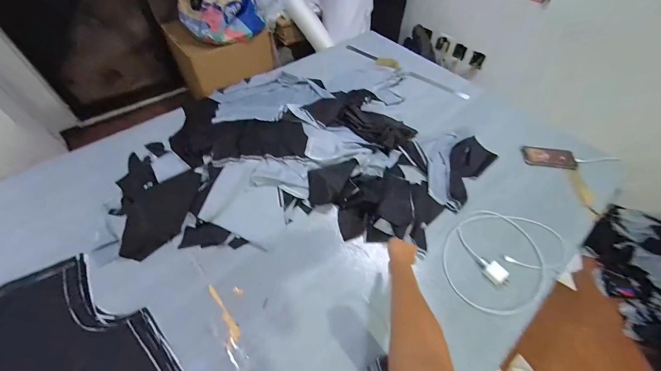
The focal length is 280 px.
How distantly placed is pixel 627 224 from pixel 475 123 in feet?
4.147

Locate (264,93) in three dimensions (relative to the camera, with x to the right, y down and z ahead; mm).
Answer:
(-268, -371, 1130)

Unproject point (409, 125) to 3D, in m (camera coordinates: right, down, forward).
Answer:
(0.300, -0.228, 1.060)

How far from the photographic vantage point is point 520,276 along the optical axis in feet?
2.282

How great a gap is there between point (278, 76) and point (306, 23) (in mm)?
900

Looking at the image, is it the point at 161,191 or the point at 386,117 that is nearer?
the point at 161,191

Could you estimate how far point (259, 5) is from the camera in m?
1.969

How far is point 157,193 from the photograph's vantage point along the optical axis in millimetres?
813

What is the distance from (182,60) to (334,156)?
164.2 cm

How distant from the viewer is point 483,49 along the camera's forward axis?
5.868ft

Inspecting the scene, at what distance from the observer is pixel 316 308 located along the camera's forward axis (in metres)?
0.663

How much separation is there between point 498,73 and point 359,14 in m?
0.941

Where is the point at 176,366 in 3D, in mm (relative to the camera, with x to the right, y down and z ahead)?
(-319, 374, 579)

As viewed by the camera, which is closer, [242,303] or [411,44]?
[242,303]

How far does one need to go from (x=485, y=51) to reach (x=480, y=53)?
0.119ft

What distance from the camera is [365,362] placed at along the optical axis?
0.597 metres

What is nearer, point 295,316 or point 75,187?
point 295,316

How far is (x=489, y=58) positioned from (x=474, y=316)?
1.703 meters

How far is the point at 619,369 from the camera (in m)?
1.120

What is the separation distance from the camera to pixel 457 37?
1897mm

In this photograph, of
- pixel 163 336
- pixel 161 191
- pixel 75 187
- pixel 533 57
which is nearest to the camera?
pixel 163 336

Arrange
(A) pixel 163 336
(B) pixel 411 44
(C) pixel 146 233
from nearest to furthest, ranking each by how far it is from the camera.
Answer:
1. (A) pixel 163 336
2. (C) pixel 146 233
3. (B) pixel 411 44

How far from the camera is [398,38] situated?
6.986 feet
